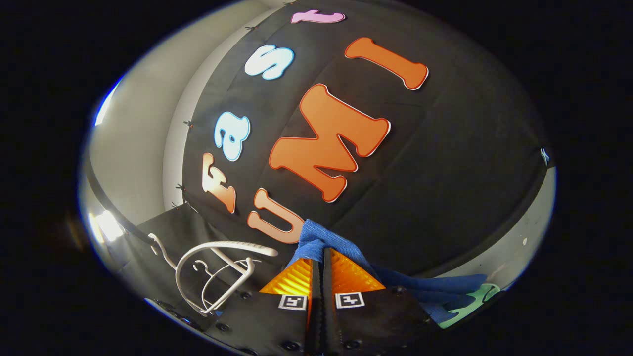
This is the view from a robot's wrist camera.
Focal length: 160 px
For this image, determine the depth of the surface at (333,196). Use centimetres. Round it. 53
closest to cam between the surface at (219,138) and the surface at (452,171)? surface at (452,171)
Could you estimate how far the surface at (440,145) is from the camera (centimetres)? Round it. 37
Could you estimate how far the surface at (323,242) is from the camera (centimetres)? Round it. 15
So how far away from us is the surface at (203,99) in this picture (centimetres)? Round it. 61
